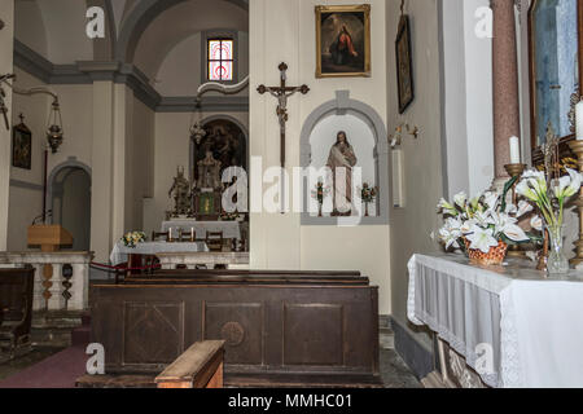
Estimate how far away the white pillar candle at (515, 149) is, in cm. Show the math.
Opposite edges: (513, 135), (515, 164)
True size ≈ 17.4 cm
Apparent size = √((515 − 513)² + (164 − 135)²) = 29 px
Focal length ≈ 440 px
Depth = focal length × true size / apparent size = 440 × 17.4 / 29 = 264.0 cm
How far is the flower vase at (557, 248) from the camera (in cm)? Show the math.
Opposite edges: (557, 226), (557, 274)
True size ≈ 22.5 cm
Apparent size = 274 − 226 = 48 px
Depth = focal length × true size / apparent size = 440 × 22.5 / 48 = 206.2 cm
